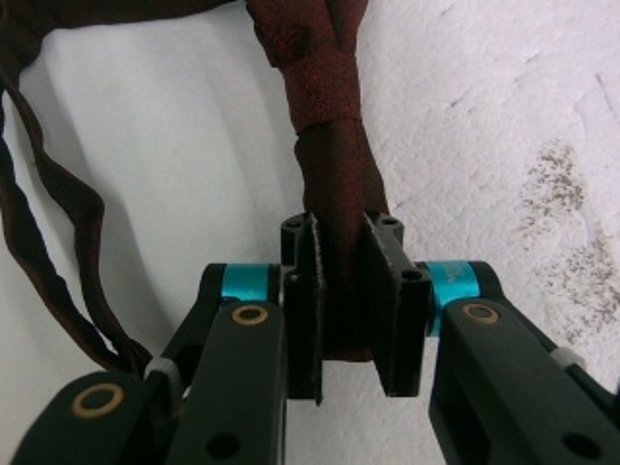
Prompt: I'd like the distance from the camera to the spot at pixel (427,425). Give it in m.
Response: Along the camera's viewing axis, the spot at pixel (427,425) is 0.114 m out.

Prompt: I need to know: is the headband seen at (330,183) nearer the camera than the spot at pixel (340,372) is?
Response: yes

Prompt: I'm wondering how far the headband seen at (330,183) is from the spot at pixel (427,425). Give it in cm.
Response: The spot at pixel (427,425) and the headband seen at (330,183) are 7.2 cm apart.

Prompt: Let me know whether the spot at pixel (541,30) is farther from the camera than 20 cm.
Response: no

